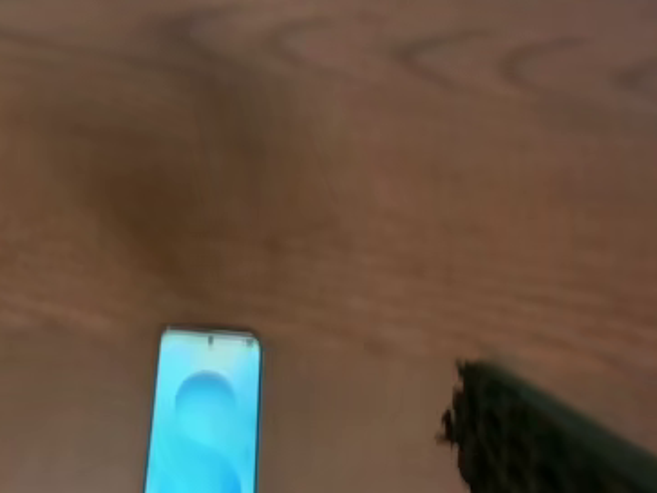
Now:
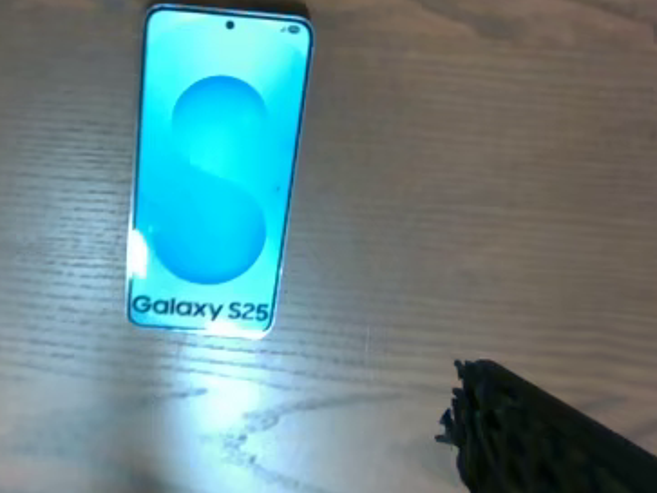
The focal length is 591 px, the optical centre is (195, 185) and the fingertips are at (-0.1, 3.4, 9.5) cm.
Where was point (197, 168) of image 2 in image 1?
[190, 438]
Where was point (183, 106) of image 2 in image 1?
[182, 395]
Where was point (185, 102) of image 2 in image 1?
[183, 392]
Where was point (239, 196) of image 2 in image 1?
[220, 460]
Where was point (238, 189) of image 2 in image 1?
[219, 455]
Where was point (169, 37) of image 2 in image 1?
[173, 350]
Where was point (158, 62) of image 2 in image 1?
[166, 365]
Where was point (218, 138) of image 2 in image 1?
[204, 416]
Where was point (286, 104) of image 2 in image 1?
[249, 393]
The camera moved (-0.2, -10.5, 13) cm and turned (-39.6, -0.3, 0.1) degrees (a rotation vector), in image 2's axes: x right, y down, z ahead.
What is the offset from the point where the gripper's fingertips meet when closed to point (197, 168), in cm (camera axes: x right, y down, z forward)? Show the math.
Same point in image 1: (190, 438)
Lens distortion: small
Corrected for the turn = (190, 438) rotated by (39.6, 0.3, -0.1) degrees = (193, 11)
Shift in y = 11 − 168 = -157 px
Pixels from centre = 11 − 185 = -174 px
Depth = (focal length × move down − pixels from centre × move ahead) / shift = (591 × (-10.5) − (-174) × 13) / (-157) = (-6205.5 − (-2262)) / (-157) = -3943.5 / (-157) = 25.1 cm
Right of the camera = (x − centre x) × depth / focal length = (197 − 195) × 25.1 / 591 = 0.1 cm
Down from the camera = (y − centre y) × depth / focal length = (168 − 185) × 25.1 / 591 = -0.7 cm
Offset = (right, down, depth) − fingertips = (0.1, -0.7, 25.1) − (-0.1, 3.4, 9.5) = (0.2, -4.1, 15.6) cm
Between the fingers? no
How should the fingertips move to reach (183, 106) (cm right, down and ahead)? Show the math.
Same point in image 1: (182, 395)
Lens distortion: small
Corrected for the turn = (182, 395) rotated by (39.6, 0.3, -0.1) degrees = (185, -31)
Shift in y = -31 − 106 = -137 px
Pixels from centre = -31 − 185 = -216 px
Depth = (focal length × move down − pixels from centre × move ahead) / shift = (591 × (-10.5) − (-216) × 13) / (-137) = (-6205.5 − (-2808)) / (-137) = -3397.5 / (-137) = 24.8 cm
Right of the camera = (x − centre x) × depth / focal length = (183 − 195) × 24.8 / 591 = -0.5 cm
Down from the camera = (y − centre y) × depth / focal length = (106 − 185) × 24.8 / 591 = -3.3 cm
Offset = (right, down, depth) − fingertips = (-0.5, -3.3, 24.8) − (-0.1, 3.4, 9.5) = (-0.4, -6.7, 15.3) cm
Between the fingers? no
